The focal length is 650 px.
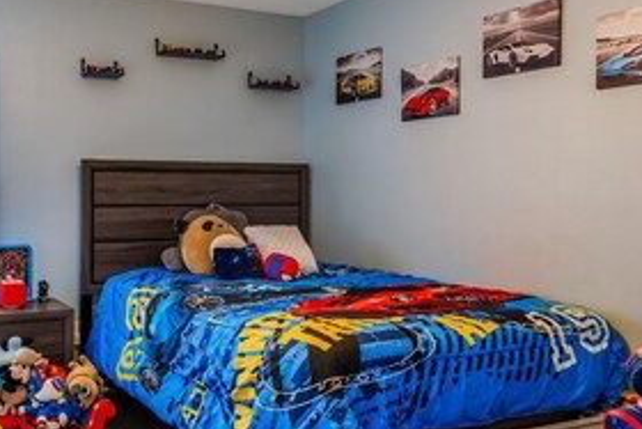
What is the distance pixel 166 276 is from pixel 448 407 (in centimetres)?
167

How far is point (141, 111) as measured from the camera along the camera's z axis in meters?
4.02

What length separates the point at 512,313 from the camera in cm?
283

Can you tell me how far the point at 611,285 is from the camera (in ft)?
10.5

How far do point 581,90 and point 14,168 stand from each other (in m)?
2.92

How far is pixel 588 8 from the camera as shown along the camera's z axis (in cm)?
326

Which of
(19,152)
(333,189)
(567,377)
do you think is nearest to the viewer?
(567,377)

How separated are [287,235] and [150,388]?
1.48 m

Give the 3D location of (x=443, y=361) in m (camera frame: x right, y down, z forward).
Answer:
(0.39, 0.50, 2.43)

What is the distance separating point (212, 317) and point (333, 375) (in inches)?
26.8

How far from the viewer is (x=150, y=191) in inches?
157

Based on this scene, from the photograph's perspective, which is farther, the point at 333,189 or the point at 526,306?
the point at 333,189

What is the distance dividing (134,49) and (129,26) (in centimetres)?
14

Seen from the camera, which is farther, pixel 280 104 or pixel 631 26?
pixel 280 104

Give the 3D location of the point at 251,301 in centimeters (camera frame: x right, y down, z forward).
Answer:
(-33, 39, 294)

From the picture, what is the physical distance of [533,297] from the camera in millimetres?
3382

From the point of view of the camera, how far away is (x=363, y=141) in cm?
437

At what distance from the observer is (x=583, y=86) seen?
329cm

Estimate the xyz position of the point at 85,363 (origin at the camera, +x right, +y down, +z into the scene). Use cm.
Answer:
(-121, 77, 321)

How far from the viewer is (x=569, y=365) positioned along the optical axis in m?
2.78

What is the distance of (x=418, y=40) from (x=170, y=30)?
1.52 metres

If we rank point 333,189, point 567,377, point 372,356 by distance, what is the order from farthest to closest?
point 333,189 > point 567,377 > point 372,356

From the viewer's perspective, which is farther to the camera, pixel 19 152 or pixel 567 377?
pixel 19 152
